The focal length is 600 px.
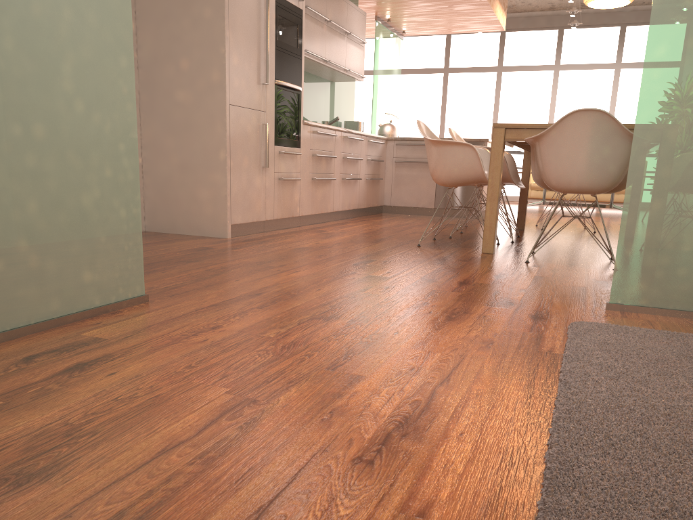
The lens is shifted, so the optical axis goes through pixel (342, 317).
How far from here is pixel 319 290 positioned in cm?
252

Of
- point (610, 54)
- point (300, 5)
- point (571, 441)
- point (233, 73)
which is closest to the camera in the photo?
point (571, 441)

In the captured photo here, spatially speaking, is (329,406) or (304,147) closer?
(329,406)

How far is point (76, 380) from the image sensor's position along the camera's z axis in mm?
1392

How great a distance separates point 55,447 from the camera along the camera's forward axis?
1063 millimetres

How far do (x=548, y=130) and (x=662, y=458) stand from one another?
2.69m

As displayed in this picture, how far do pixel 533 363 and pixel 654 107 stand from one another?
3.87 feet

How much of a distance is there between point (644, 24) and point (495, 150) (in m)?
8.70

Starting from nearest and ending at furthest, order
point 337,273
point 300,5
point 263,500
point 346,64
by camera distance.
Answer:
point 263,500
point 337,273
point 300,5
point 346,64

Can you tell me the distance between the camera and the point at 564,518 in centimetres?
86

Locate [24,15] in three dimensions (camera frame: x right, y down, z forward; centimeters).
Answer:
(-86, -81, 161)

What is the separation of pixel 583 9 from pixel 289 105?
8259 mm

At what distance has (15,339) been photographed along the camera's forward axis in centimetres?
169

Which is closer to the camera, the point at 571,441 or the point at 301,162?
the point at 571,441

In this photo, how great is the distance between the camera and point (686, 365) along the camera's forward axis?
1.59 m

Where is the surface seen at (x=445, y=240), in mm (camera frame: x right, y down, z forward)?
(792, -592, 4570)

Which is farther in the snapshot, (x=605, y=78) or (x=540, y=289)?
(x=605, y=78)

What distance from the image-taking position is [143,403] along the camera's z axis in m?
1.27

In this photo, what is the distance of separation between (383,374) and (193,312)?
85 cm

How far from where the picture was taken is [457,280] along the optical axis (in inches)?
113

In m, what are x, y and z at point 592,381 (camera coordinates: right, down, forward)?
(0.60, 0.15, 1.43)

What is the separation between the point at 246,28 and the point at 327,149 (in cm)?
165

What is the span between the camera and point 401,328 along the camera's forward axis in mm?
1953
